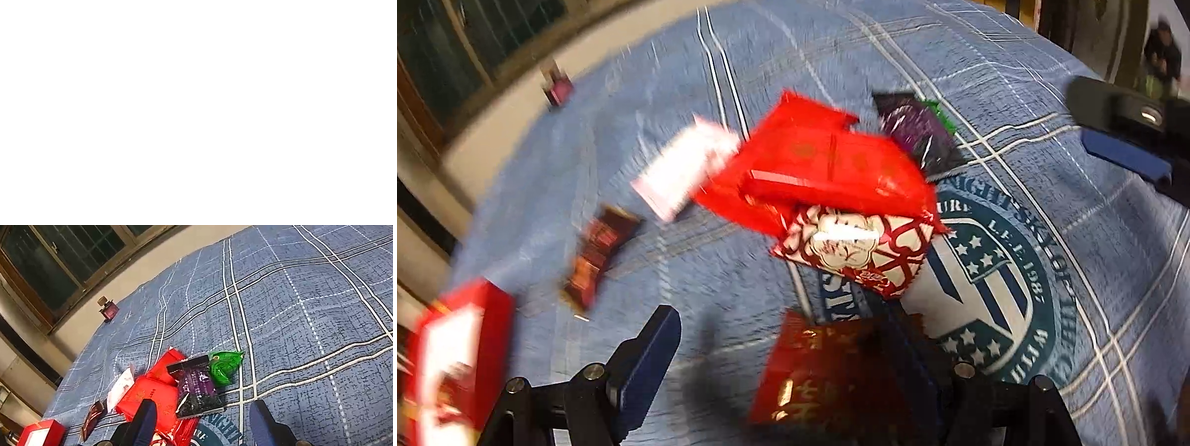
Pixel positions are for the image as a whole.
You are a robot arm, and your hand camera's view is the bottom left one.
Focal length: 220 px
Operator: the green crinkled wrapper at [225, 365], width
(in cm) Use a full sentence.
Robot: Side to side, the width of the green crinkled wrapper at [225, 365] is about 3 centimeters.
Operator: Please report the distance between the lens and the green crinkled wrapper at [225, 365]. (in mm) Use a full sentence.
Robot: The estimated depth of the green crinkled wrapper at [225, 365] from the camera is 220 millimeters.
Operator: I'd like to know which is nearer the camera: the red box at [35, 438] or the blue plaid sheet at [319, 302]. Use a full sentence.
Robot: Of the red box at [35, 438] and the blue plaid sheet at [319, 302], the one in front from the camera's view is the blue plaid sheet.
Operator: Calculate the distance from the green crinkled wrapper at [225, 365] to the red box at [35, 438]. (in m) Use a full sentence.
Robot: The distance separating the green crinkled wrapper at [225, 365] and the red box at [35, 438] is roughly 0.53 meters.
